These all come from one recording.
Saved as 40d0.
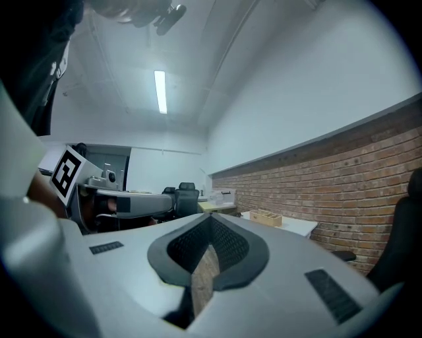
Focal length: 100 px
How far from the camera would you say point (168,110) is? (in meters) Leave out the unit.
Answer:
2.55
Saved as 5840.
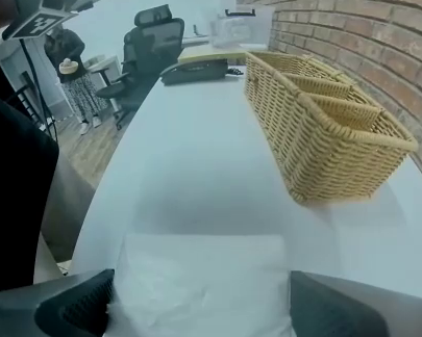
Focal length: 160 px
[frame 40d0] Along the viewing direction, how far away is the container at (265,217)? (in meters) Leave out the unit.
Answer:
0.71
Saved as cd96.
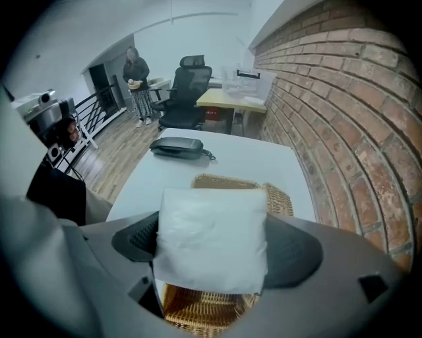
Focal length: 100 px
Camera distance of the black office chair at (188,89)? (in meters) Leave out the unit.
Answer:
1.12
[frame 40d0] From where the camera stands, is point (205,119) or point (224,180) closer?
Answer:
point (224,180)
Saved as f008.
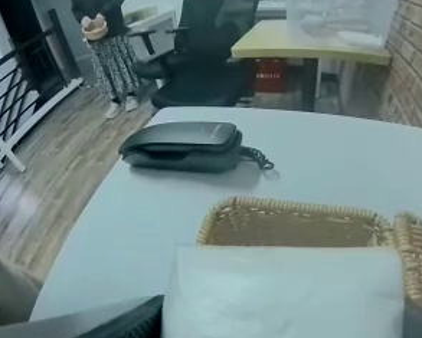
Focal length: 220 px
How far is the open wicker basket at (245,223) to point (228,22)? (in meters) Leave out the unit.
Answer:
1.40
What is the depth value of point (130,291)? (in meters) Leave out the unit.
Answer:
0.22
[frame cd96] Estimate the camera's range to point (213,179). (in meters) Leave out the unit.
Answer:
0.19
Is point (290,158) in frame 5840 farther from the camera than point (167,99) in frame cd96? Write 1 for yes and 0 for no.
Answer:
0
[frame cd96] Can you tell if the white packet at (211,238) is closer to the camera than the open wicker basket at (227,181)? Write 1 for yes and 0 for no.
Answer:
1
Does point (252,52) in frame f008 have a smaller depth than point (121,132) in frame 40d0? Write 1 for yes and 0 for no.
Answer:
1
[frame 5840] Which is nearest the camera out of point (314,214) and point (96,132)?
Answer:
point (314,214)
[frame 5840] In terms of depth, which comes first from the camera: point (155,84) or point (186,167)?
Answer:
point (186,167)
